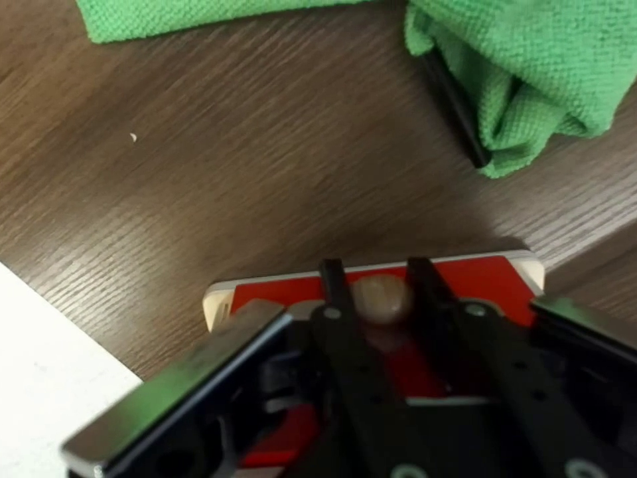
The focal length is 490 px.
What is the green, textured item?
A cloth
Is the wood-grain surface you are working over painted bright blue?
No, the wood-grain surface is brown.
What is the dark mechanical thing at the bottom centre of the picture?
Your gripper
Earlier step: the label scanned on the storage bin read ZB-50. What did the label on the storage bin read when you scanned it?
ZB-50
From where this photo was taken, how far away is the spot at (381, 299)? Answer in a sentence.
The spot at (381, 299) sits about 16.0 centimeters away.
